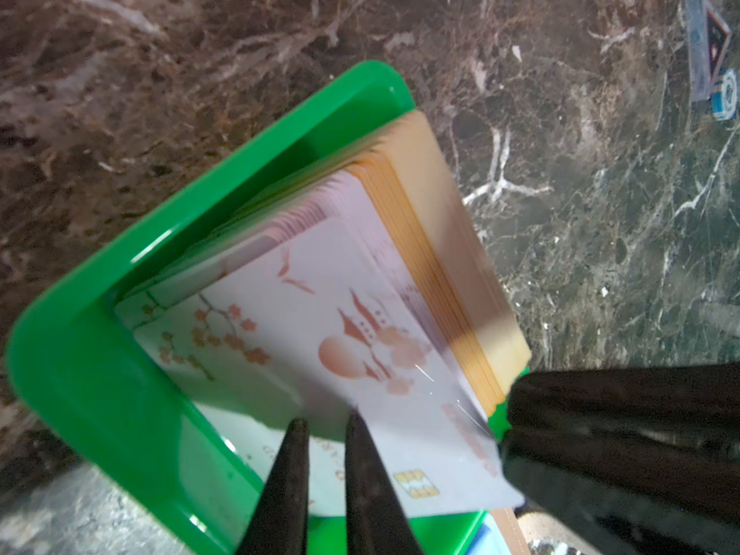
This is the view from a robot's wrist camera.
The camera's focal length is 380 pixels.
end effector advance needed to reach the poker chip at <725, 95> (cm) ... 26.0
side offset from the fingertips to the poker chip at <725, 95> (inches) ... 13.5 to the right
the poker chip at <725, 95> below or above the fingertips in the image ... above
